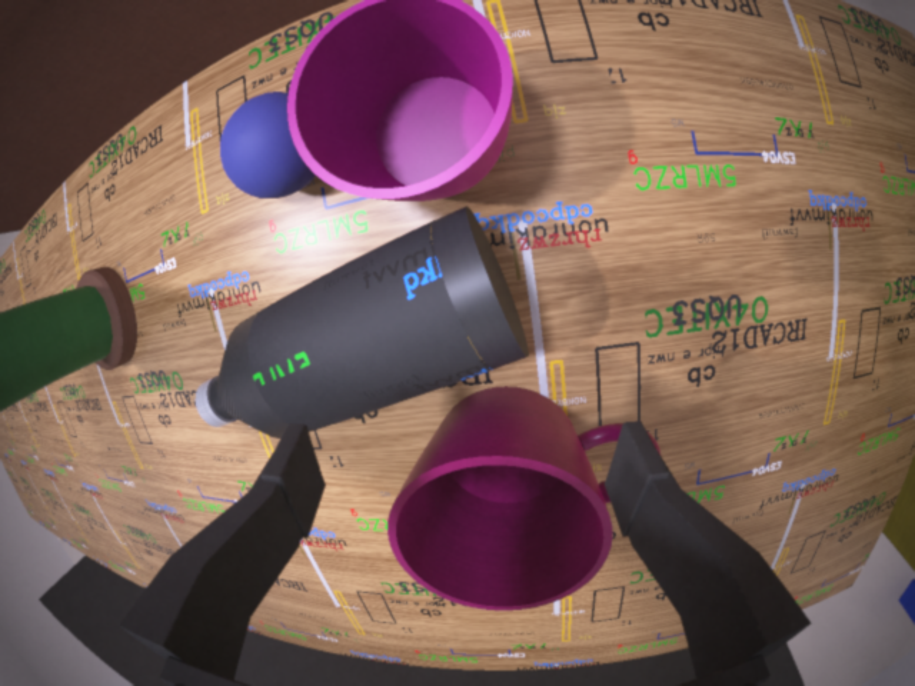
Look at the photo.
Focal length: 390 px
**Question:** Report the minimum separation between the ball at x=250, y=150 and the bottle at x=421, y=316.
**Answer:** ~4.7 cm

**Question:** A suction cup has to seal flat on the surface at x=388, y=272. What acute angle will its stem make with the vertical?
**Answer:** ~40 deg

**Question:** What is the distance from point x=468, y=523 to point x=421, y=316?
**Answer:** ~14.0 cm

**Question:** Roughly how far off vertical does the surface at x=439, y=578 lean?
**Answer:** ~3 deg

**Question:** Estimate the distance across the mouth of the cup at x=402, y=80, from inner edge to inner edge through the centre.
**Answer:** ~7.2 cm

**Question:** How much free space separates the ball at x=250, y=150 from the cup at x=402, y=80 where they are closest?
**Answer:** ~1.4 cm

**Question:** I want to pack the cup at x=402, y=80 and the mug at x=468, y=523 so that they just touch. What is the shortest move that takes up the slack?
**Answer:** ~9.3 cm

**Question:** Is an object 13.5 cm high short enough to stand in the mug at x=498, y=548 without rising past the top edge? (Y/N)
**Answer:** N

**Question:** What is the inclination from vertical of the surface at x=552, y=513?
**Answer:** ~6 deg

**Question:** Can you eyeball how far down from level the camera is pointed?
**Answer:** ~71 deg

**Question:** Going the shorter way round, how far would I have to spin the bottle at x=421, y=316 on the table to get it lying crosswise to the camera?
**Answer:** ~24 deg

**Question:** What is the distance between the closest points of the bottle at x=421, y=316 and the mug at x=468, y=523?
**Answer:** ~1.8 cm

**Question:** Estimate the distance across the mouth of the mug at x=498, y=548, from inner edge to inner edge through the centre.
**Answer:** ~9.0 cm

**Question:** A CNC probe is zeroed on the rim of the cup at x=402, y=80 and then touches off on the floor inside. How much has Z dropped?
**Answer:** ~7.3 cm

